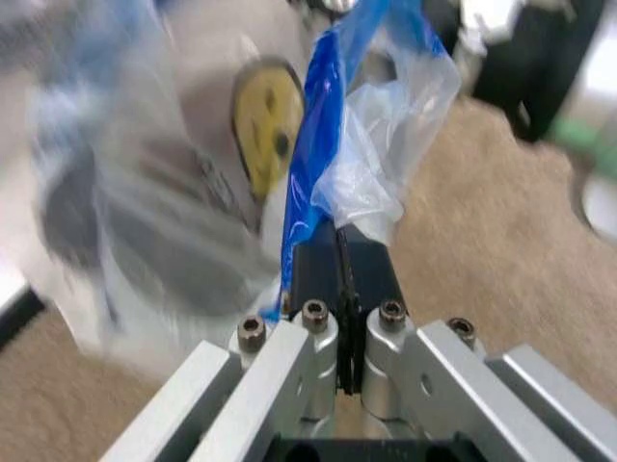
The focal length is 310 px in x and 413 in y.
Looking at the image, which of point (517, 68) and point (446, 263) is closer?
point (517, 68)

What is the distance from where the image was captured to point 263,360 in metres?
0.073

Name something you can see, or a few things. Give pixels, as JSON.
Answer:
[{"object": "bag", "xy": [314, 182]}]

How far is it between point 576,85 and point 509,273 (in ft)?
1.668

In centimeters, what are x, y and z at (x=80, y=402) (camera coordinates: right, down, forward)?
(-34.4, 19.3, 47.1)

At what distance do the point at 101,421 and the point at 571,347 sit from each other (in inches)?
30.85

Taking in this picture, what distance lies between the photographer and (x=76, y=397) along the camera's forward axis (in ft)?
1.550

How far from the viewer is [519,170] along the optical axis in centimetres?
68.9

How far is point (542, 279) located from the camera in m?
0.597

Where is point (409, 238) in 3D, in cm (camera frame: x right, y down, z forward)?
(19.9, 0.7, 61.1)

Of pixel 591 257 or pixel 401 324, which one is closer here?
pixel 401 324

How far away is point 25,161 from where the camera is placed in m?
0.385

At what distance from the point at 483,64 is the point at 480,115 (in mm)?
640

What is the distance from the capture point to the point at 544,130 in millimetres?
183

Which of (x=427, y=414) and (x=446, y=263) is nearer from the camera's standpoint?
(x=427, y=414)

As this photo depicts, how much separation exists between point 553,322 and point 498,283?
0.104 m

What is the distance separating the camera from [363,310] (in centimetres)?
9.6

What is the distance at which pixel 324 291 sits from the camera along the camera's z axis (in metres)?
0.102
